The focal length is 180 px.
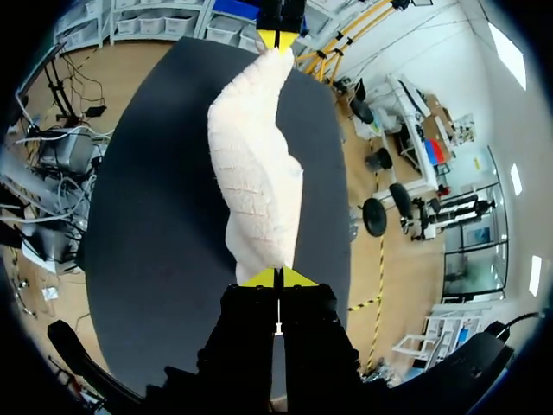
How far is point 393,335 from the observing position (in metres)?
1.593

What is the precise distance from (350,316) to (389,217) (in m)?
1.245

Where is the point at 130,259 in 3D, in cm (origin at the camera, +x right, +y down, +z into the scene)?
(-29.4, 10.5, 25.2)

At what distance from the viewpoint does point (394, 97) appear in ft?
5.705

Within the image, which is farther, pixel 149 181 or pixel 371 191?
pixel 371 191

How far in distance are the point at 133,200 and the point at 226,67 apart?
1.583 ft

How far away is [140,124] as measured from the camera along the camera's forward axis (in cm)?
30.2

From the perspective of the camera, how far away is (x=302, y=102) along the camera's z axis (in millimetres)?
546

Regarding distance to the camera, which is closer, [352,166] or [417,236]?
[352,166]

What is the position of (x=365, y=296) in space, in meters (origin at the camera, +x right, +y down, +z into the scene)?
(0.828, 0.878, 1.479)

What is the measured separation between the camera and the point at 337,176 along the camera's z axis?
0.540m

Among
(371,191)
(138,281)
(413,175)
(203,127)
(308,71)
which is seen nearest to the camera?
(138,281)

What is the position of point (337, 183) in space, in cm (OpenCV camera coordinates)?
(17.2, -6.8, 53.4)

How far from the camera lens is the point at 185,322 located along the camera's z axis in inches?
10.74

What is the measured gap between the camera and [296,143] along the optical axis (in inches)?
19.34

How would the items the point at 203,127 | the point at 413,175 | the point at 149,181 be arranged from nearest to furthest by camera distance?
the point at 149,181 < the point at 203,127 < the point at 413,175

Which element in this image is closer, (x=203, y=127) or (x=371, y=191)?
(x=203, y=127)

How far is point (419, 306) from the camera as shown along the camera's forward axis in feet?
6.633

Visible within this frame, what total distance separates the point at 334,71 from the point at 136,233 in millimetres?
2157

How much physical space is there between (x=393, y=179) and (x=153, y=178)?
7.243 feet

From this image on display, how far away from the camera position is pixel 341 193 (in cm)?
53.5

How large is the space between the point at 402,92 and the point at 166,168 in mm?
2269

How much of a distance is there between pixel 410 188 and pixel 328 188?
1417 millimetres
